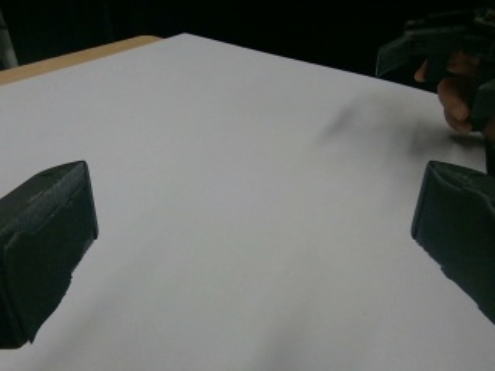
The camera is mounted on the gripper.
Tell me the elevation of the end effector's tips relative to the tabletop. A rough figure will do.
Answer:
The fingertips are 98 millimeters off the tabletop.
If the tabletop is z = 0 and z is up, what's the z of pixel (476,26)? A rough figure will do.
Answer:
Measured up from the tabletop, pixel (476,26) is at 118 millimeters.
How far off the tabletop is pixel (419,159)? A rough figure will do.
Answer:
Pixel (419,159) is 0 millimeters above the tabletop.
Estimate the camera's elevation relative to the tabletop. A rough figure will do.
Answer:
The camera is 167 millimeters above the tabletop.
